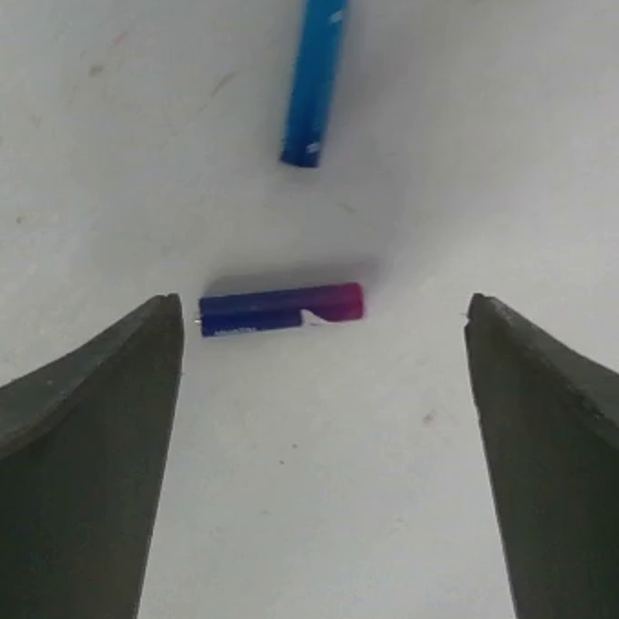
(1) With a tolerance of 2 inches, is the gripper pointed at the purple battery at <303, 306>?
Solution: yep
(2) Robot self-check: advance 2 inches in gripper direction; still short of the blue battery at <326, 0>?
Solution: yep
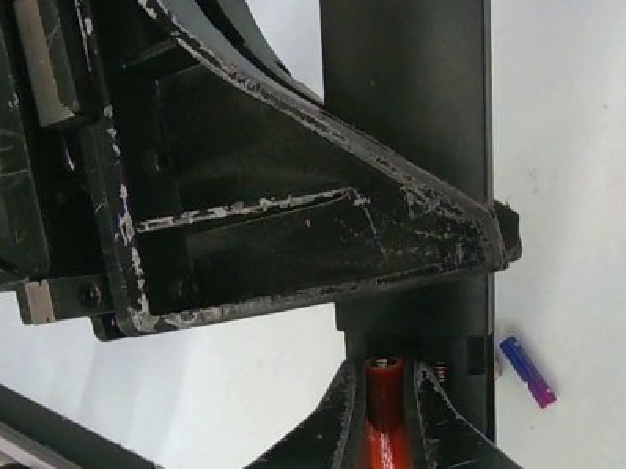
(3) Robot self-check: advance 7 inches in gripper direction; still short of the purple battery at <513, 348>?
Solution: nope
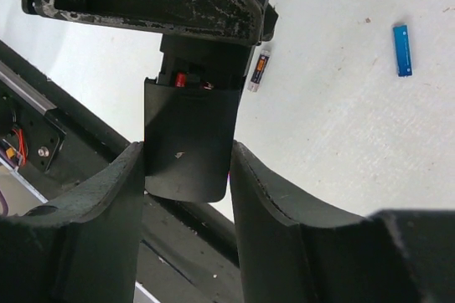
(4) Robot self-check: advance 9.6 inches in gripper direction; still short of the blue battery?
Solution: nope
